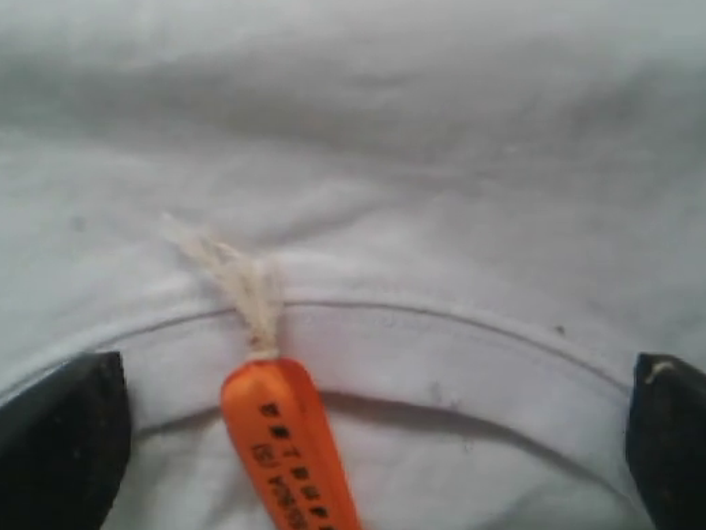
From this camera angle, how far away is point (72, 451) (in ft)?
0.338

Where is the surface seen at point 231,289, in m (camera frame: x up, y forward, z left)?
(-0.004, 0.126, 0.023)

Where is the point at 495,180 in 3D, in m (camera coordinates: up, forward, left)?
(0.016, 0.125, -0.027)

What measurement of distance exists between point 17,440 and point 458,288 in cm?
7.6

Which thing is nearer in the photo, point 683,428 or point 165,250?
point 683,428

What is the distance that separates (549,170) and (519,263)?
0.061ft

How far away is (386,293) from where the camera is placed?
128mm

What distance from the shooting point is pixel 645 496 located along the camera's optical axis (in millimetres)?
114

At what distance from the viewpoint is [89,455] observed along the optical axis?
0.108 metres

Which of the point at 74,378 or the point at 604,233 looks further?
the point at 604,233

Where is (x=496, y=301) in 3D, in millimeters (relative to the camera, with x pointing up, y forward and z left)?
(-7, 129, -28)

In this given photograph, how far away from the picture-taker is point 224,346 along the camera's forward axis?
0.127 metres

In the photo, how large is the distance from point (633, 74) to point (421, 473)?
0.279 ft

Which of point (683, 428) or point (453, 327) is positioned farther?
point (453, 327)

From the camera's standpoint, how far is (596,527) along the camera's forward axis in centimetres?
13.7

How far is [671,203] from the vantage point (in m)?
0.125

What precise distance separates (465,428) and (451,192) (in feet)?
0.151

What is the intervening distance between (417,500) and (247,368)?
0.150 feet

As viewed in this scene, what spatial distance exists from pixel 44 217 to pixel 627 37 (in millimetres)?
112

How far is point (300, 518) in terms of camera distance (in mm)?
124

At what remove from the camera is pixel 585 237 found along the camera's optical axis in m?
0.127
